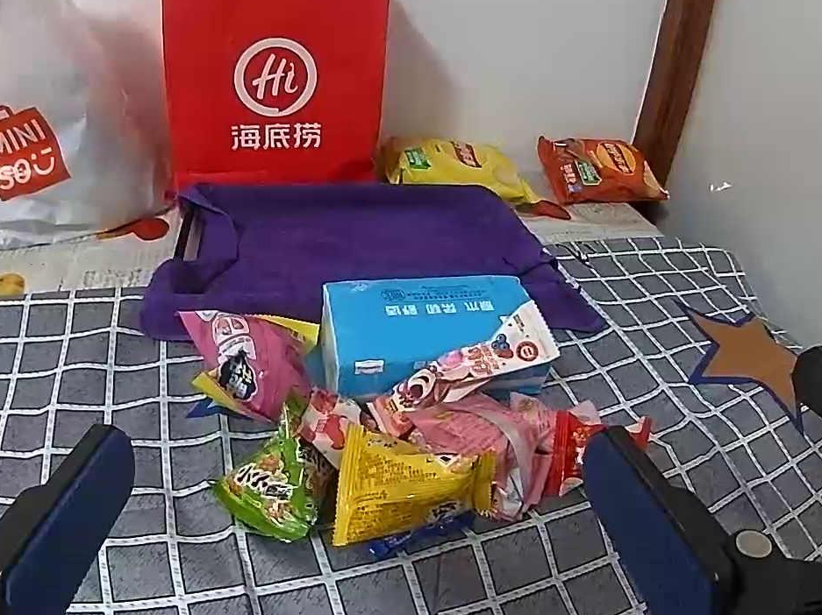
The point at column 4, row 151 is 109 millimetres above the table.
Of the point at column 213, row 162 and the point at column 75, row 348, the point at column 213, row 162 is higher.
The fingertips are 184 millimetres off the table.
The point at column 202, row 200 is 33 millimetres above the table.
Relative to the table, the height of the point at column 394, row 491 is 53 millimetres.
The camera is 287 millimetres above the table.
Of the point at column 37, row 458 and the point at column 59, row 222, the point at column 59, row 222 is higher.
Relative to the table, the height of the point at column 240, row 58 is 170 millimetres.
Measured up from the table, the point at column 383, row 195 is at 20 millimetres.
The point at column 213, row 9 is 223 millimetres above the table.
